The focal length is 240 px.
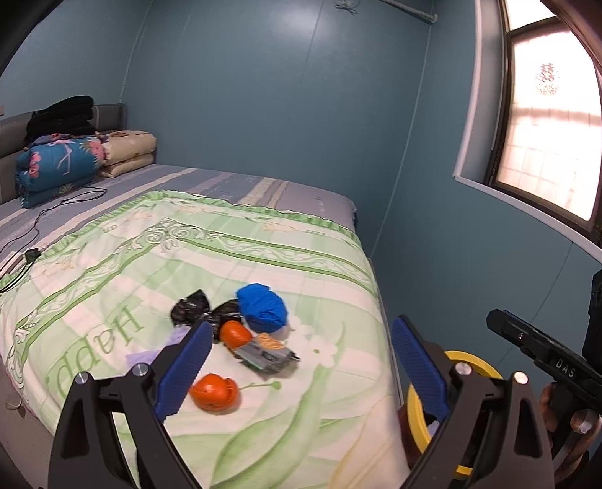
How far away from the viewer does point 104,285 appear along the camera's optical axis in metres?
0.38

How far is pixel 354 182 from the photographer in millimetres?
1696

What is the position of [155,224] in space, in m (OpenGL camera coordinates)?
(-0.480, 0.072, -0.671)

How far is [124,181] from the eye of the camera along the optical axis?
46.77 inches

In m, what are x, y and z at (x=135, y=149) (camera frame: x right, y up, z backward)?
(-1.287, 0.760, -1.397)

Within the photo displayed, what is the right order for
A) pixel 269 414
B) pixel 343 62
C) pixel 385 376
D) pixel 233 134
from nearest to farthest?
pixel 269 414 → pixel 385 376 → pixel 343 62 → pixel 233 134

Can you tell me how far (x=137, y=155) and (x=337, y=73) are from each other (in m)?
1.66

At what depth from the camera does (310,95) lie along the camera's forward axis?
57.79 inches

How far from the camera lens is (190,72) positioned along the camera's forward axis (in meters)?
1.43

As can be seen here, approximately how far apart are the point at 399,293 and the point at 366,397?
3.256 ft

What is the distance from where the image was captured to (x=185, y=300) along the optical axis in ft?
1.16

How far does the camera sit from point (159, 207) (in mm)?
793

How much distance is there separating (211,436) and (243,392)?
0.282 feet

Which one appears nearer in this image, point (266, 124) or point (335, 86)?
point (335, 86)

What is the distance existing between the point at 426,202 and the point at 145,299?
4.073 ft

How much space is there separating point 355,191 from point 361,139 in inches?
15.82

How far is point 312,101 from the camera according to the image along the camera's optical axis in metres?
1.49

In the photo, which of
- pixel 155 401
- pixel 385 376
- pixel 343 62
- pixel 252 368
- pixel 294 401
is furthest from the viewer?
pixel 343 62

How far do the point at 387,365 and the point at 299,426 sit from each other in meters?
0.22

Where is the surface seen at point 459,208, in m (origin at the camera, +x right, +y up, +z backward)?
(0.627, 0.152, -0.776)

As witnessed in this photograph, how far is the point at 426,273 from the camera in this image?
95.1 centimetres

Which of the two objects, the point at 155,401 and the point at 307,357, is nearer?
the point at 155,401

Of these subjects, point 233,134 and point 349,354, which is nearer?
point 349,354
